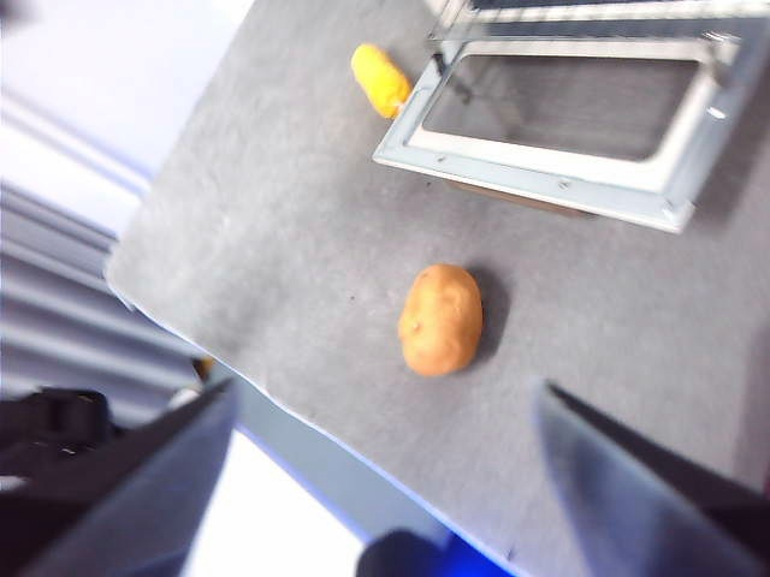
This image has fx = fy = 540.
The orange-brown potato sits on which side of the fingers, left or right? Tell me briefly. -> right
Does the TCP fall short of the orange-brown potato after 0.4 meters along its heading? True or false? -> false
